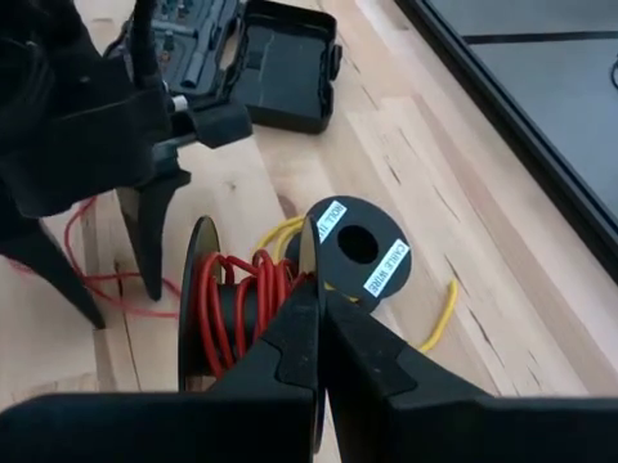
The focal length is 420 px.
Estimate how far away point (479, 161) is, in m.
0.36
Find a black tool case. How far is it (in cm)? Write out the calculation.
Pixel: (282, 72)
Endpoints: (236, 57), (334, 77)
Apparent size = √((334 - 236)² + (77 - 57)²) = 100 px
Physical size ≈ 9.0 cm
Distance from the camera = focal length · physical size / apparent size = 420 · 9.0 / 100 = 37.8 cm
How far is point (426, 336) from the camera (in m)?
0.26
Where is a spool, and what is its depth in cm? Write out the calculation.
Pixel: (365, 259)
Endpoints: (317, 204), (396, 292)
Apparent size = √((396 - 317)² + (292 - 204)²) = 118 px
Physical size ≈ 6.6 cm
Distance from the camera = focal length · physical size / apparent size = 420 · 6.6 / 118 = 23.5 cm
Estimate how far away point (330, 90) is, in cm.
34.9
